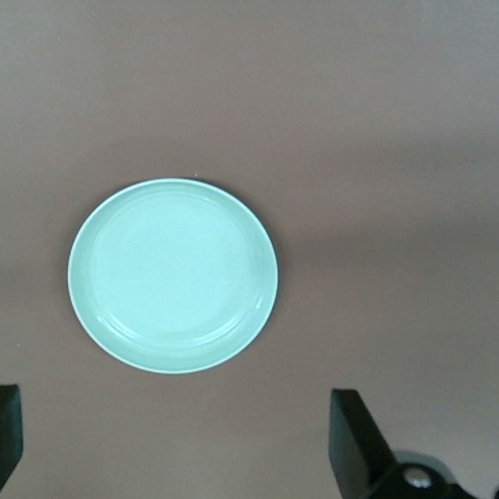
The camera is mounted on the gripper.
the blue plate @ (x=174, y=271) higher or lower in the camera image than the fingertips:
higher
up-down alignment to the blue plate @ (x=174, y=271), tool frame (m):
0.040 down
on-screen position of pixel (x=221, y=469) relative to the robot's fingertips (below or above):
below
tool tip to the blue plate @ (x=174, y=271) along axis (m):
0.342
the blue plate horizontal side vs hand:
left
